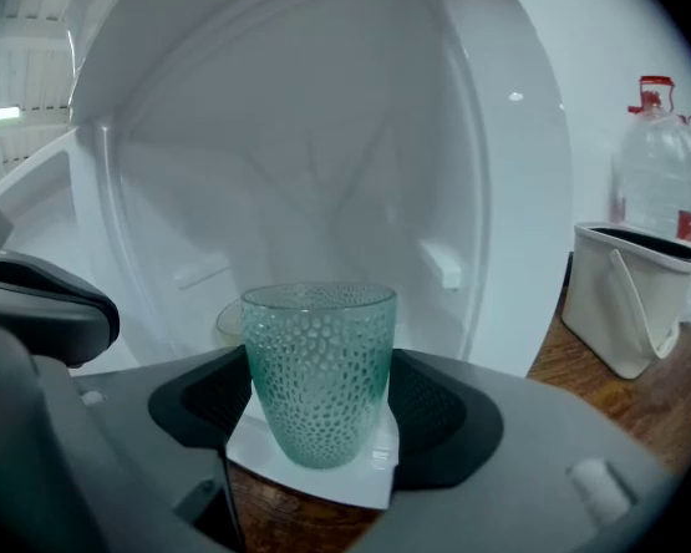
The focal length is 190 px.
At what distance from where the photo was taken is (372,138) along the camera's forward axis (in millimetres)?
177

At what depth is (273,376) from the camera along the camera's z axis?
0.209ft

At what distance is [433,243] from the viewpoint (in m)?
0.126

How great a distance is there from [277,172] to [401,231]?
0.175 meters

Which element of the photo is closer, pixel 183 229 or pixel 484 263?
pixel 484 263

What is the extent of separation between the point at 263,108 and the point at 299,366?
28.1 cm

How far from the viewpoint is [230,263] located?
0.207m

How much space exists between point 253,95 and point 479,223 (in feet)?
0.931

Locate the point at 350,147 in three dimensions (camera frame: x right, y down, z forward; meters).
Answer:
(0.009, -0.146, 0.186)

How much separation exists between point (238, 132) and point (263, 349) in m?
0.274

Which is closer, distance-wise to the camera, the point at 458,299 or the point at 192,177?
the point at 458,299

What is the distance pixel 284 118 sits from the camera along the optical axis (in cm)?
17.8

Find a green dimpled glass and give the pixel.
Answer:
[319,370]

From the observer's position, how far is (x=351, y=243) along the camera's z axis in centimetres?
23.3

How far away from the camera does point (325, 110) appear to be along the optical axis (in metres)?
0.168

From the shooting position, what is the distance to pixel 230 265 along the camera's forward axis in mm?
206

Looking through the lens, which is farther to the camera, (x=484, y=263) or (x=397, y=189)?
(x=397, y=189)

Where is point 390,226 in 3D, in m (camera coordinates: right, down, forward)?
(0.053, -0.058, 0.214)
